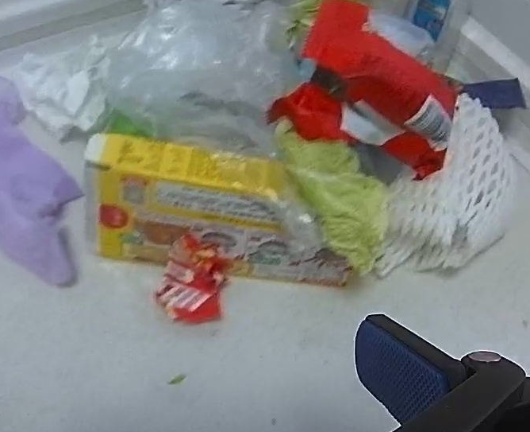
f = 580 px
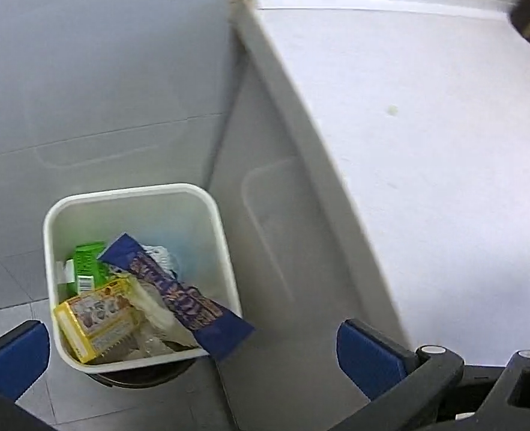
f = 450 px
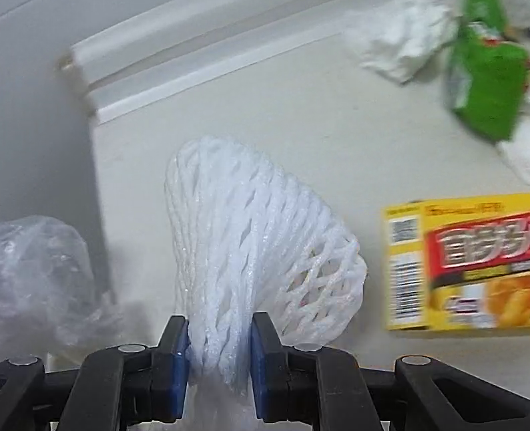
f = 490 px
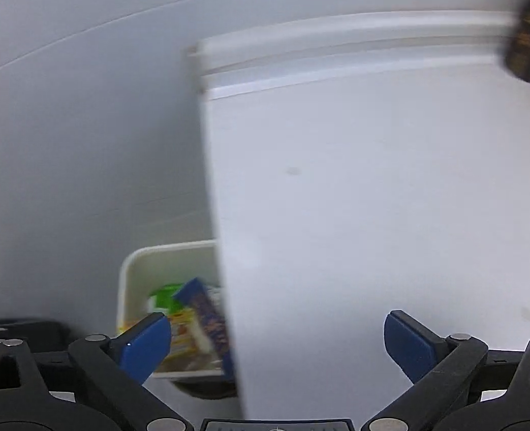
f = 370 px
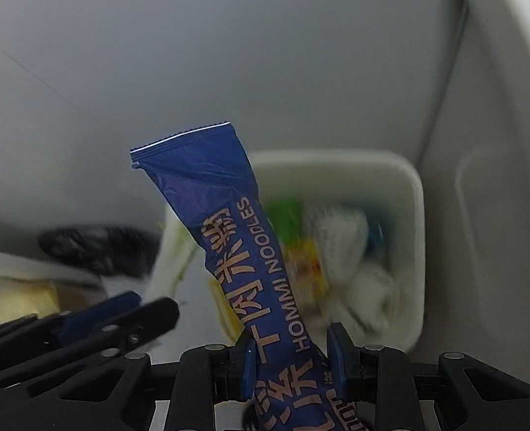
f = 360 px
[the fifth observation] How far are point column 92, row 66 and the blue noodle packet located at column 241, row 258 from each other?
23.8 centimeters.

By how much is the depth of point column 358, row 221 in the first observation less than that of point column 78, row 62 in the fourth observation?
6.3 centimeters.

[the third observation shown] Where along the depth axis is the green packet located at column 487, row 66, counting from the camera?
26.5 centimeters.

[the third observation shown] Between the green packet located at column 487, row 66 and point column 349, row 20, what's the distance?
16.5 centimeters.

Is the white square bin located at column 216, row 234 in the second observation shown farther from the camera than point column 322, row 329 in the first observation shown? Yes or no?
Yes.

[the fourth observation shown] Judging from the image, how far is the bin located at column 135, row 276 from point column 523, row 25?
68.7 centimeters.

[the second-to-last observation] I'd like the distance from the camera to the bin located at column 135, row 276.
62.1 centimeters.

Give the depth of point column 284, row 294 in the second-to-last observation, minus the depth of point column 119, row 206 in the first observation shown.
-4.6 centimeters.

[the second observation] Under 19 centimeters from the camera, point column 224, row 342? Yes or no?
No.

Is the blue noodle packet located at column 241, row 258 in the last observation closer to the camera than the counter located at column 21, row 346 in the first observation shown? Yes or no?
Yes.

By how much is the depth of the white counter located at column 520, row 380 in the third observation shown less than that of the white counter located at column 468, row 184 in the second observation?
4.6 centimeters.

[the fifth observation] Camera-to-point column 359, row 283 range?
45.4 centimeters.

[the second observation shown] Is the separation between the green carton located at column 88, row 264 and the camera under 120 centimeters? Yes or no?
Yes.

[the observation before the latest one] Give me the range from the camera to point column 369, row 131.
35.5 centimeters.

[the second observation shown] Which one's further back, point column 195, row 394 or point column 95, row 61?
Point column 195, row 394.

